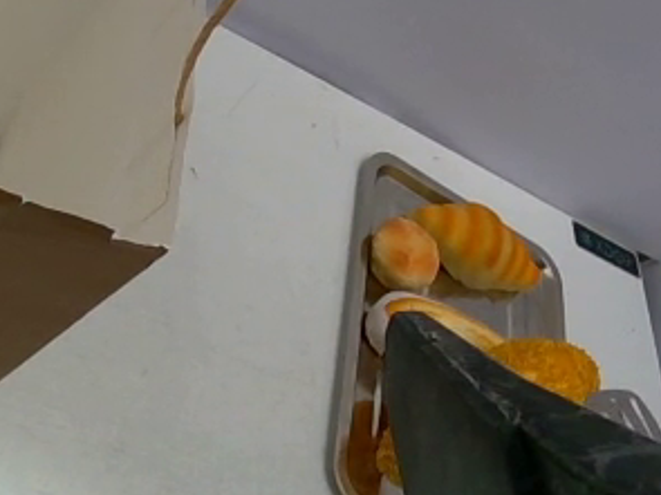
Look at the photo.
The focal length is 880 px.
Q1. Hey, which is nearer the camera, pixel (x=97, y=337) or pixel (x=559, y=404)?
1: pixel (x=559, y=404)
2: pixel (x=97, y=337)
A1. 1

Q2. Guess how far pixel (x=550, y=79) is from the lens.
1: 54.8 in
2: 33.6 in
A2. 2

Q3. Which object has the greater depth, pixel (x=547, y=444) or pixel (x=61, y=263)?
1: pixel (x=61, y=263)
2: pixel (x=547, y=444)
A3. 1

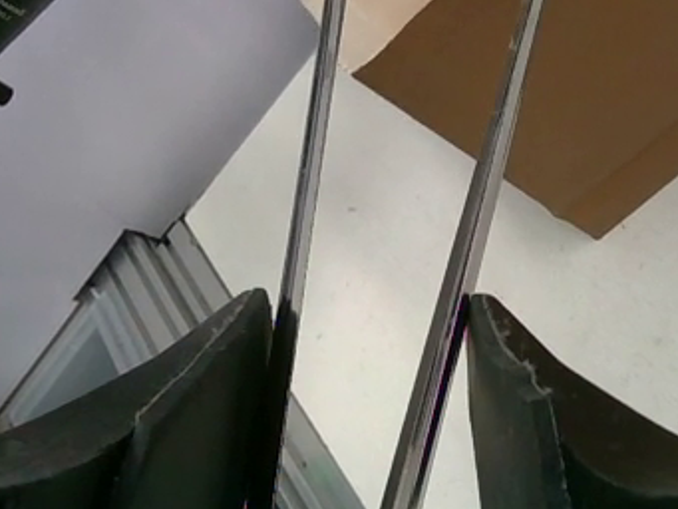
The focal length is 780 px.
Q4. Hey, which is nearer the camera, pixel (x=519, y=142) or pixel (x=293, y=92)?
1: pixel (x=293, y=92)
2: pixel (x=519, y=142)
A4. 2

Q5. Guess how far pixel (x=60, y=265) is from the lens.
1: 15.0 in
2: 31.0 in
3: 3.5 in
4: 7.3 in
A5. 2

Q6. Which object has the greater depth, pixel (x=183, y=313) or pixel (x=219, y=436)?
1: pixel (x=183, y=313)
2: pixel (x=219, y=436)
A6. 1

